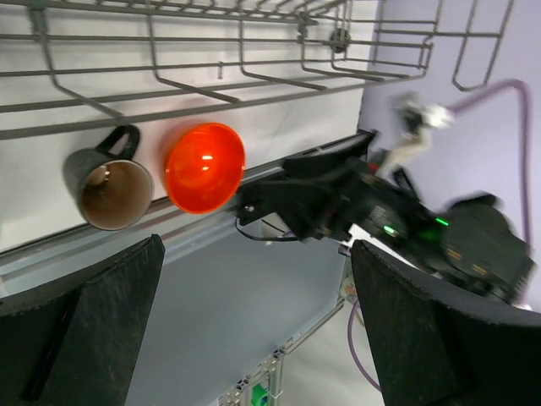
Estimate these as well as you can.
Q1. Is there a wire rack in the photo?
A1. Yes, there is.

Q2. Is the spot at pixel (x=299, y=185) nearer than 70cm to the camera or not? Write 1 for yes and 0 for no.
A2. 1

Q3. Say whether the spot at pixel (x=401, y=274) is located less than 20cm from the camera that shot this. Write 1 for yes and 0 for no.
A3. 1

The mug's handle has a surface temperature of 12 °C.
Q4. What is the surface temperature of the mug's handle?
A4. 12 °C

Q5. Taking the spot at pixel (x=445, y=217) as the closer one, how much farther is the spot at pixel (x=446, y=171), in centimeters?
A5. 39.7cm.

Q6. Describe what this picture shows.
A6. A wrist camera view shows a dark mug and an orange bowl on a white surface beside a metal wire rack, with a black robot arm nearby and dark gripper fingers at the bottom.

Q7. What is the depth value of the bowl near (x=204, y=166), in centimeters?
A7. 41.9cm.

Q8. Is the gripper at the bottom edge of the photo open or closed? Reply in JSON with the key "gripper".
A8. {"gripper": "open"}

